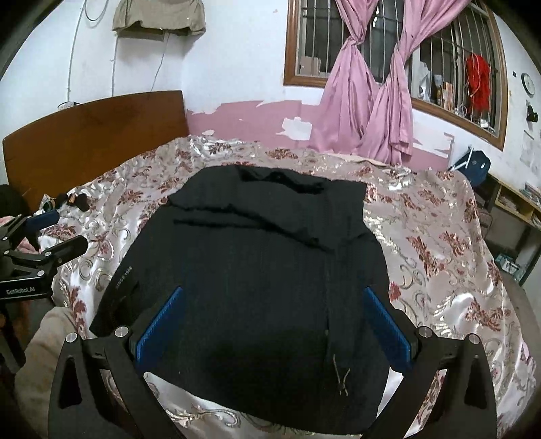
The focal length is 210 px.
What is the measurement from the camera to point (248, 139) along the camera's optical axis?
58.04 inches

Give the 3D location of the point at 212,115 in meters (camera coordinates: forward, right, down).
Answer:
(1.452, -0.474, -0.909)

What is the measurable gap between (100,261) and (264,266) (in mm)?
370

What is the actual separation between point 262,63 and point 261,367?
161.2cm

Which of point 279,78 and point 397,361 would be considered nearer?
point 397,361

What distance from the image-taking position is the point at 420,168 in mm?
1103

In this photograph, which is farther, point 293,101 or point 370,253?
point 293,101

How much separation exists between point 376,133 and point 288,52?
804mm

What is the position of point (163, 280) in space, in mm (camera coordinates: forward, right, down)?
(309, -183, 87)

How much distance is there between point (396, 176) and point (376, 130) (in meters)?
0.318

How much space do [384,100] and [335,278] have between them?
49.19 inches

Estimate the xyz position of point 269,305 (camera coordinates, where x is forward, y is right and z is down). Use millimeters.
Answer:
(259, -2, 100)

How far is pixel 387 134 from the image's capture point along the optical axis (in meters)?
1.043

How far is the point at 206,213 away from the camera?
429mm

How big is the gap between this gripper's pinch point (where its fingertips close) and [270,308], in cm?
14.2

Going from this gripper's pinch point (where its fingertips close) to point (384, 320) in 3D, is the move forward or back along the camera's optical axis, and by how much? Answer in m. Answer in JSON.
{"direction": "back", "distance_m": 0.051}

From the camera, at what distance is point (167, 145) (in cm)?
125.9

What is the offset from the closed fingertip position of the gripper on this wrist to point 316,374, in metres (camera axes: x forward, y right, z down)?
(0.062, 0.050, 0.129)

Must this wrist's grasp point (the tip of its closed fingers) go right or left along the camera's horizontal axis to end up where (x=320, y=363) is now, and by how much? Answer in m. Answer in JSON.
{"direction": "right", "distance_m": 0.055}

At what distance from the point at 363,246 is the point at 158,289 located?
36.9 centimetres

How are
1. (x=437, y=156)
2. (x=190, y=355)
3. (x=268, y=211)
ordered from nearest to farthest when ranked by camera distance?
(x=190, y=355)
(x=268, y=211)
(x=437, y=156)

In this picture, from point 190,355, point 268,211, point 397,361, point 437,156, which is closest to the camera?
point 397,361

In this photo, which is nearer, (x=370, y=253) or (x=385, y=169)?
(x=370, y=253)

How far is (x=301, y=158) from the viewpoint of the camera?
1.029m

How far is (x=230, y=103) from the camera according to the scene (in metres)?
1.358

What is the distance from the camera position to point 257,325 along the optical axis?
23.5 cm

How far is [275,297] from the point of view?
26.9cm
